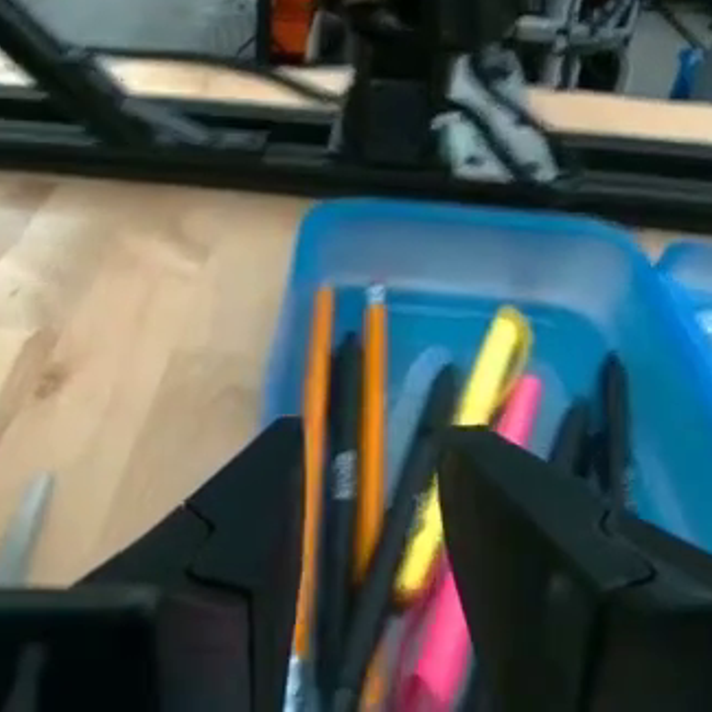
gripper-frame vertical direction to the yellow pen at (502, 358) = down
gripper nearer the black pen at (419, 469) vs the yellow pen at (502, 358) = black pen
